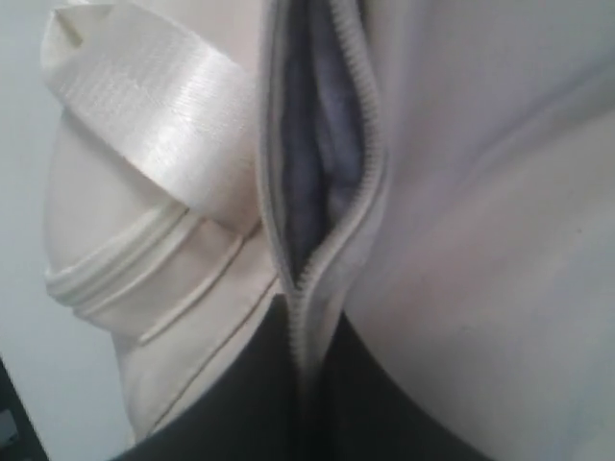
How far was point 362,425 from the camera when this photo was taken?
0.221 ft

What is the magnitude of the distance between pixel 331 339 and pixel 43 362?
0.213m

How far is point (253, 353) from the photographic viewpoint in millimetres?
89

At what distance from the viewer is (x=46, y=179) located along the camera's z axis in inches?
9.21

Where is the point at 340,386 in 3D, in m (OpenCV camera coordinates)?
(0.006, 0.029, 0.079)

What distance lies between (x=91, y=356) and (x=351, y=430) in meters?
0.220

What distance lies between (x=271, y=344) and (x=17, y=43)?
0.704ft

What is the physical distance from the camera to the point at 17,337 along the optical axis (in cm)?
24.5

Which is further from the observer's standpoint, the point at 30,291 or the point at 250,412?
the point at 30,291

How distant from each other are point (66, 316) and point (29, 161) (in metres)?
0.080

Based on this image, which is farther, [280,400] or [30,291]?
[30,291]

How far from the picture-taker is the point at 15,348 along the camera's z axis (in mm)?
246

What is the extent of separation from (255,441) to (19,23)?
0.786ft

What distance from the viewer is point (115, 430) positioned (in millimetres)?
251

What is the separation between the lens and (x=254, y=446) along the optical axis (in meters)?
0.060

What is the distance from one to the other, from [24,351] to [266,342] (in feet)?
0.692

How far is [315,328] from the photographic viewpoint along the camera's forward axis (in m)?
0.100

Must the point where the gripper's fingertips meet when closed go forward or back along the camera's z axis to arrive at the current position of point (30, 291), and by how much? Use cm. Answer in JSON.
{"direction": "forward", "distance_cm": 12.2}

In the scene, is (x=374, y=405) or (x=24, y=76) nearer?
(x=374, y=405)

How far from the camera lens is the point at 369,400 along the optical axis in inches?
2.96

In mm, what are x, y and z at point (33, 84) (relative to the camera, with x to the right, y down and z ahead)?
(-131, -60, 229)

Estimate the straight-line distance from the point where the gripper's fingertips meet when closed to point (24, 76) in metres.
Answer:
0.197

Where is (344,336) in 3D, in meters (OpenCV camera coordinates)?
(0.008, 0.026, 0.096)

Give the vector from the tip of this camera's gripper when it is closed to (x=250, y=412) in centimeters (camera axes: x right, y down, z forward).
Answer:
(-0.8, -0.2, -5.0)
